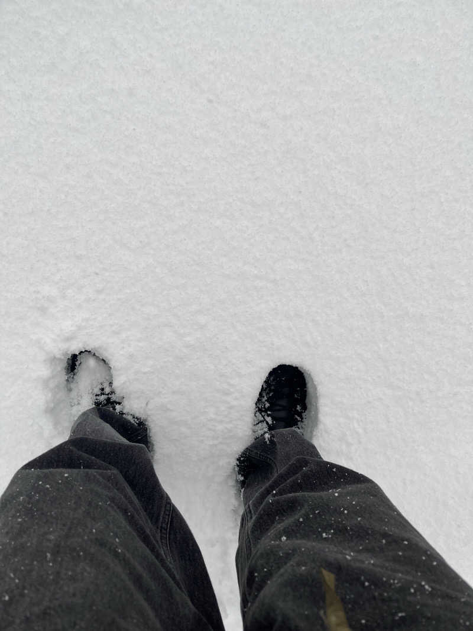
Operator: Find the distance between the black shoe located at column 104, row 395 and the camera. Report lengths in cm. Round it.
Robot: 92 cm
